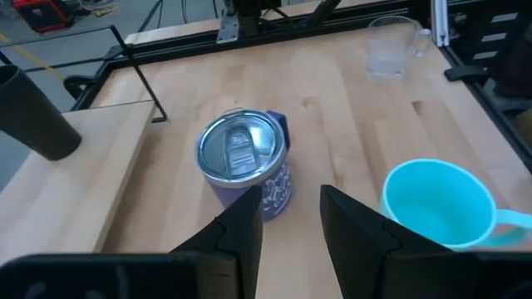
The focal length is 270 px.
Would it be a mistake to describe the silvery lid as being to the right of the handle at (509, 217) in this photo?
Yes.
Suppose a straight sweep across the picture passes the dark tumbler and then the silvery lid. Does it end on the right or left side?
Right.
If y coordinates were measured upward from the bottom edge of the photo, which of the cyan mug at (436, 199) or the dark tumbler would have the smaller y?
The cyan mug.
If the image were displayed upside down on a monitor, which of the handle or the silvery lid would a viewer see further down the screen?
The silvery lid.
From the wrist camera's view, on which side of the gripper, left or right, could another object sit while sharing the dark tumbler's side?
Left.
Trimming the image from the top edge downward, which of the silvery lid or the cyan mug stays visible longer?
The cyan mug.
